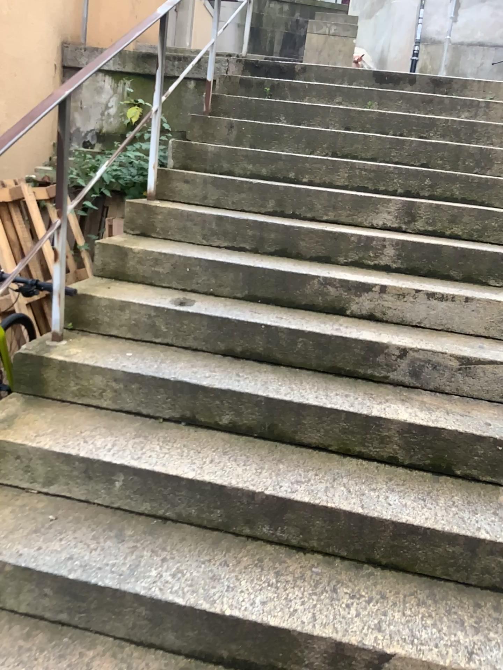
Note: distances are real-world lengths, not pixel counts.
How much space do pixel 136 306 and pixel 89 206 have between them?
1.91 m

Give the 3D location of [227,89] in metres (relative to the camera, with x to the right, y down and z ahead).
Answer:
(-0.16, -1.70, 4.00)

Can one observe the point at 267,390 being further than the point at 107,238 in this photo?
No

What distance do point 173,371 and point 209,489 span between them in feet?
1.59

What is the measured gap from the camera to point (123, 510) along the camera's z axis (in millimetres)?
1754

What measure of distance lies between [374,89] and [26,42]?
2.50 meters

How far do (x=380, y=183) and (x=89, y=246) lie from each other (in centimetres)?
162

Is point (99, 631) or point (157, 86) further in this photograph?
point (157, 86)

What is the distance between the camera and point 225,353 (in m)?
2.25

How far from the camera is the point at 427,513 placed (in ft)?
5.45

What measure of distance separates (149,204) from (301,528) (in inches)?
74.6

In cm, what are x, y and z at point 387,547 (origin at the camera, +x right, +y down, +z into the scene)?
(40, 64, 163)

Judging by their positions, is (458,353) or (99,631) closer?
(99,631)

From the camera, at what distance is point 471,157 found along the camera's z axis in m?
3.40

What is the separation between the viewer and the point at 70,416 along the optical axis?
1981mm

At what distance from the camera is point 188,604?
1438 mm

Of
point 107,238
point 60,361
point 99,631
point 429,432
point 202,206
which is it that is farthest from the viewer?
point 202,206

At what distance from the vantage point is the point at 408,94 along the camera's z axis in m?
3.95

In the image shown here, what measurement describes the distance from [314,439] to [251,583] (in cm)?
56

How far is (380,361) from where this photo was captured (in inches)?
84.6

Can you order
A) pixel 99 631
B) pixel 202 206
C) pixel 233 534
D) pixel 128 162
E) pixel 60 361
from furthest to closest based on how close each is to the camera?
pixel 128 162 > pixel 202 206 > pixel 60 361 > pixel 233 534 > pixel 99 631

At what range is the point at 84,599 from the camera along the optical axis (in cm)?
149

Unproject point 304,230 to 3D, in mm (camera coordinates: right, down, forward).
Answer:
(262, -478, 2762)
